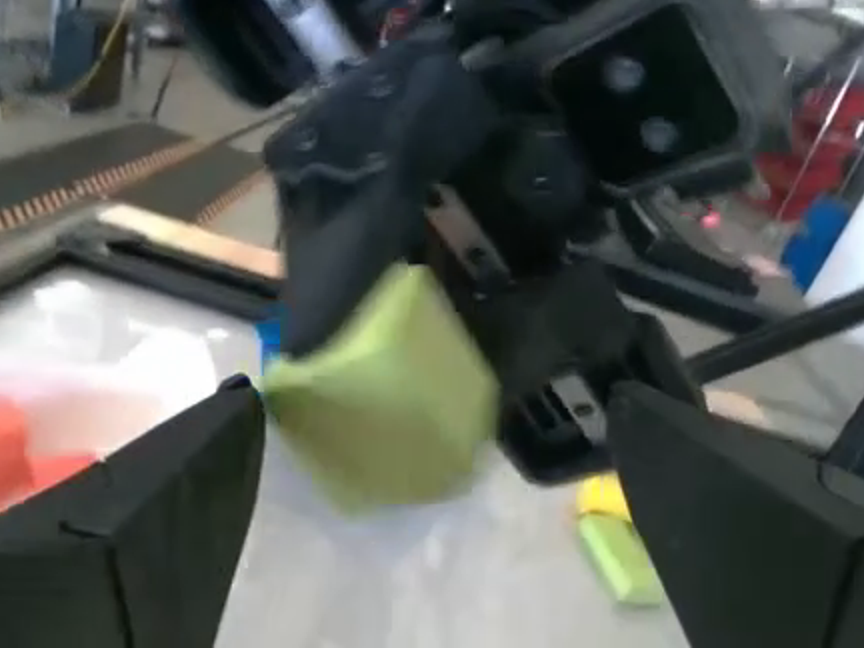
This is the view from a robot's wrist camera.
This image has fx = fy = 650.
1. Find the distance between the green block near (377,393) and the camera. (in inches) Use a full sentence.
From where the picture was taken, the green block near (377,393) is about 4.2 in away.
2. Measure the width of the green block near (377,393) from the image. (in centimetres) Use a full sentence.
Side to side, the width of the green block near (377,393) is about 3.9 cm.
